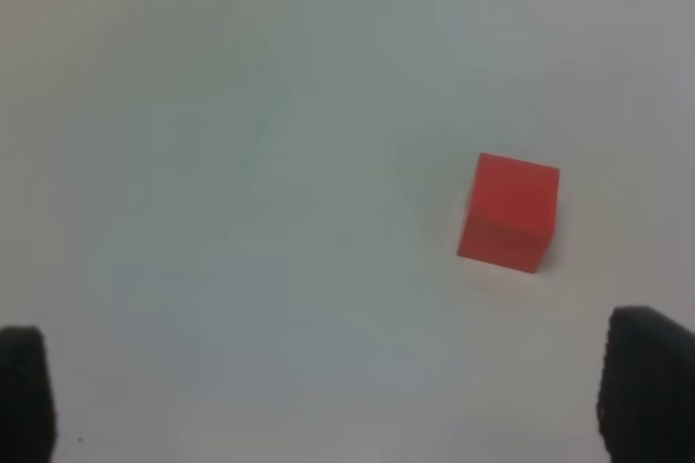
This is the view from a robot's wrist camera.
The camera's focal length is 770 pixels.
<question>Check whether the width of the loose red cube is under 70mm.
1) Yes
2) No</question>
<answer>1) Yes</answer>
<question>What's the range from the camera to the loose red cube?
1) 585mm
2) 376mm</question>
<answer>2) 376mm</answer>
